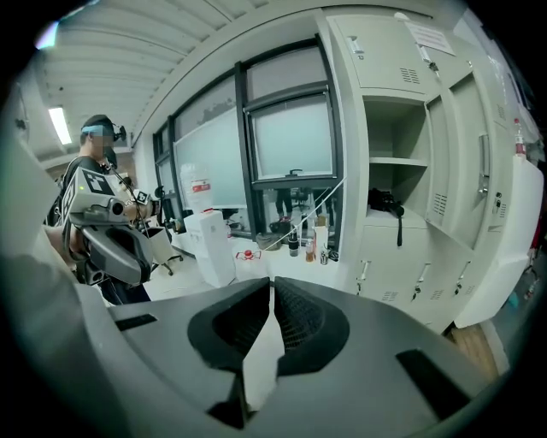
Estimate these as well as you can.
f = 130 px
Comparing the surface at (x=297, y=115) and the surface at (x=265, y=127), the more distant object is the surface at (x=265, y=127).
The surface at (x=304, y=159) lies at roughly 1142 millimeters from the camera.
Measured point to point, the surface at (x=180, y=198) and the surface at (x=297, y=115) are 2459 millimeters apart.
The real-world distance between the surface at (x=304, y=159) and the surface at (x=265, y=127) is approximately 551 millimeters.
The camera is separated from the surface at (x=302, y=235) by 1369 millimeters.
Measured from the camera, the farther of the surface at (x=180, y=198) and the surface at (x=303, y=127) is the surface at (x=180, y=198).
